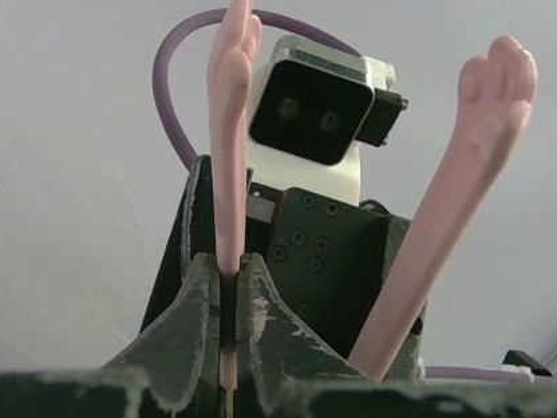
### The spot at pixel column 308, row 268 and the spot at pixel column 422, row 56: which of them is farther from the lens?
spot at pixel column 422, row 56

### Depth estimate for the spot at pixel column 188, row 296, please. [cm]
11.1

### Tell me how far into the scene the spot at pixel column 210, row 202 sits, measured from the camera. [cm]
20.2

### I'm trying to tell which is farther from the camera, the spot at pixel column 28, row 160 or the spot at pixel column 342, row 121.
spot at pixel column 28, row 160

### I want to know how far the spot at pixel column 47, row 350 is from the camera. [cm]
67.1

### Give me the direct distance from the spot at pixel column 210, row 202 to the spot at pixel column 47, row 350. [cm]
55.8

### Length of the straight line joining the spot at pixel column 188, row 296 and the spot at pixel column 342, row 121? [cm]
14.5

